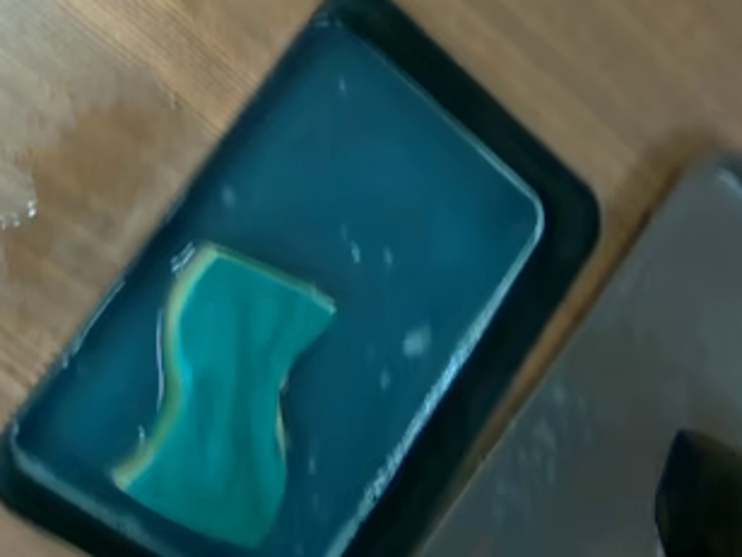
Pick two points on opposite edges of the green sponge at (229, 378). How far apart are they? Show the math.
Actual size ≈ 12.8 cm
Edges: (184, 525), (265, 265)
Apparent size = √((265 − 184)² + (525 − 265)²) = 272 px
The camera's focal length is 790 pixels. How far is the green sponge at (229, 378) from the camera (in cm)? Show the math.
Depth = focal length × actual size / apparent size = 790 × 12.8 / 272 = 37.2 cm
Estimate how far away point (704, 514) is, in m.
0.085
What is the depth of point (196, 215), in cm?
36.7
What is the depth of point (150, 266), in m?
0.361
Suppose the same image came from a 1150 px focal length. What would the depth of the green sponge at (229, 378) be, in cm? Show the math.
Depth = focal length × actual size / apparent size = 1150 × 12.8 / 272 = 54.1 cm
